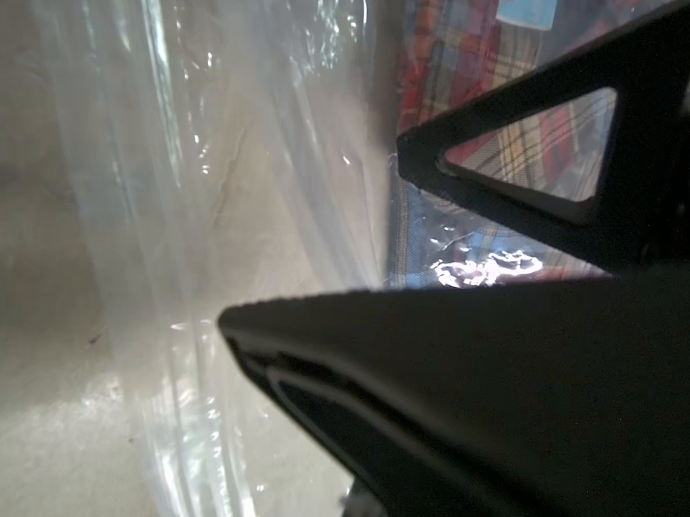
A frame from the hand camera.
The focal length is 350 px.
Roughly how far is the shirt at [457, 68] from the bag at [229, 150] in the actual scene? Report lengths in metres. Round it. 0.09 metres
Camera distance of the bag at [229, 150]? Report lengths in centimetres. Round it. 12 centimetres
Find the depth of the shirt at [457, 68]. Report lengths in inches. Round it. 5 inches
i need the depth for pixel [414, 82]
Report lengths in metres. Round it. 0.14 metres
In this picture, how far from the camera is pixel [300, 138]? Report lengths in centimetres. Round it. 14 centimetres
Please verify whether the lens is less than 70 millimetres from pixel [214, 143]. No
